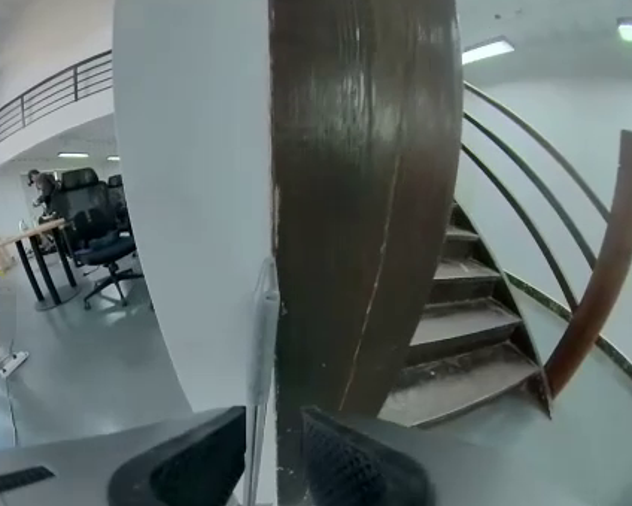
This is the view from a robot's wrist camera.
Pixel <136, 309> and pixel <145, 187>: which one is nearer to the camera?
Pixel <145, 187>.

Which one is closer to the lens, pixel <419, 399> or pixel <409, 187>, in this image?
Pixel <409, 187>.

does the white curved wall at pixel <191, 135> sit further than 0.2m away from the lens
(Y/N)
N.

